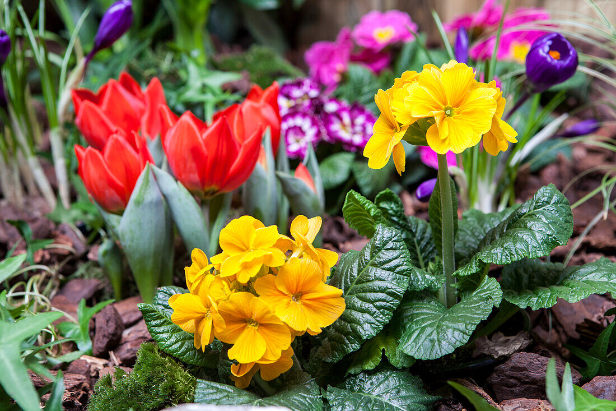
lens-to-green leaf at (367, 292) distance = 15.2 inches
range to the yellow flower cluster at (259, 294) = 14.1 inches
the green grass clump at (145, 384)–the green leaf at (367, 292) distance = 5.5 inches
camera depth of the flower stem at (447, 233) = 15.7 inches
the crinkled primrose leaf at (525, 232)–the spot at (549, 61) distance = 6.1 inches
